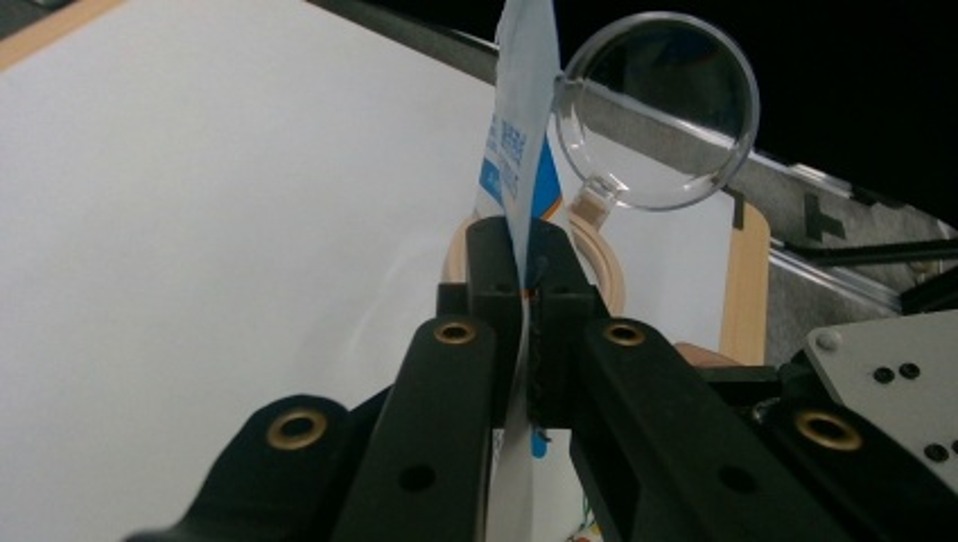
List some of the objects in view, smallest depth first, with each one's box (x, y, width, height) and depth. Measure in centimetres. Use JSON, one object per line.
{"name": "clear plastic round lid", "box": [554, 11, 205, 199], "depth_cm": 22.5}
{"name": "beige tape roll", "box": [443, 212, 183, 104], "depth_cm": 22.9}

